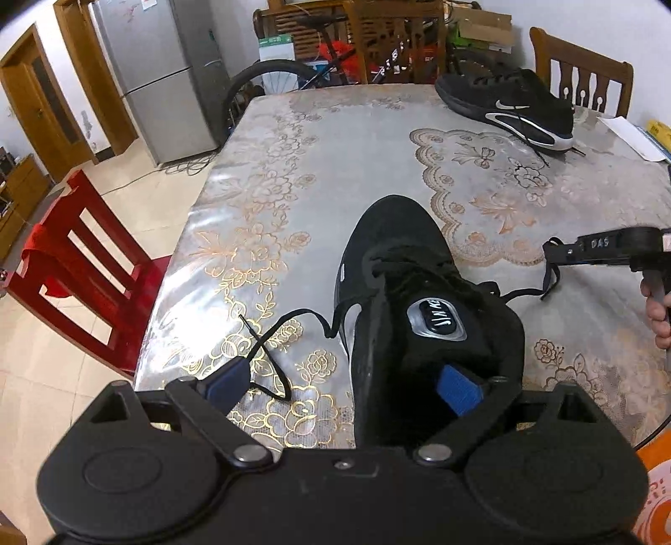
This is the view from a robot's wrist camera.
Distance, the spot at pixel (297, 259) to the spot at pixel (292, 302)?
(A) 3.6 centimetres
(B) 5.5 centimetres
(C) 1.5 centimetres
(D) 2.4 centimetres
(B)
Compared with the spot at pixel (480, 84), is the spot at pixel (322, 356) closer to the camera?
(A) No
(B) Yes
(B)
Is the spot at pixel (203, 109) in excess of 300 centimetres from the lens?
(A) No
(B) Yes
(A)
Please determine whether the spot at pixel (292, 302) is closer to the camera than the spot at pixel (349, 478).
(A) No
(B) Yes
(A)
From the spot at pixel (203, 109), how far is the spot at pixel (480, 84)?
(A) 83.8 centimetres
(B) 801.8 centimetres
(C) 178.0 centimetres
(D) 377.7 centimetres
(C)
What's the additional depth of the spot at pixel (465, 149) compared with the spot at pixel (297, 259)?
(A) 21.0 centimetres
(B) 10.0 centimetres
(B)
